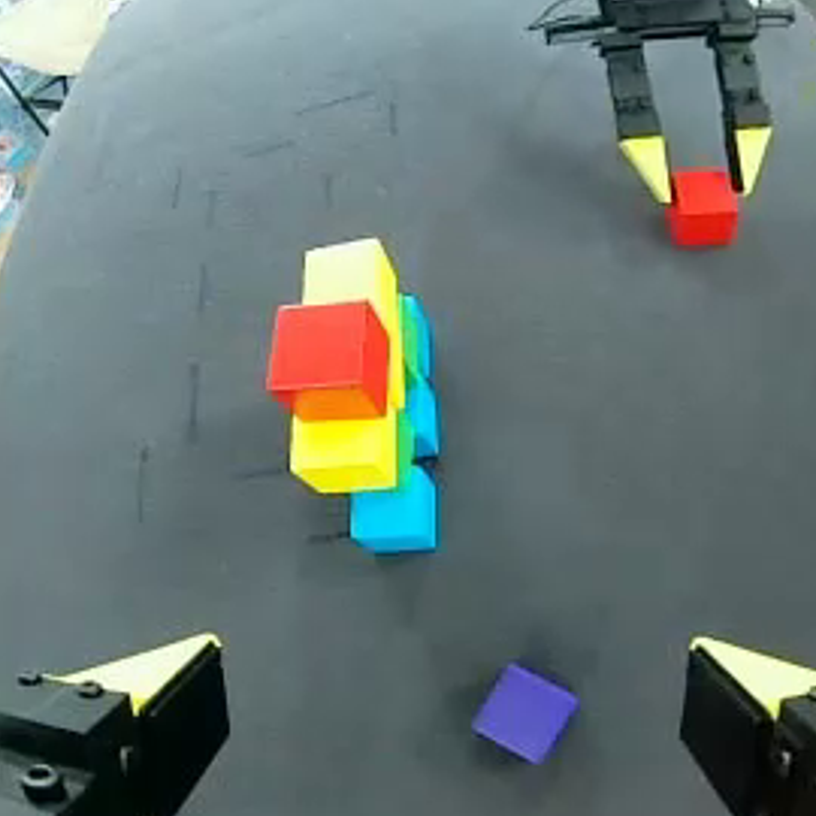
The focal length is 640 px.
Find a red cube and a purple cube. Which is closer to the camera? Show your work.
Red cube: pixel (333, 349), depth: about 18.9 cm
Purple cube: pixel (527, 711), depth: about 22.0 cm
Comparison: 18.9 < 22.0
Answer: red cube
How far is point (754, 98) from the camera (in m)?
0.27
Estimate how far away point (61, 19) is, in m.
1.12
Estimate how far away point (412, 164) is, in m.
0.37
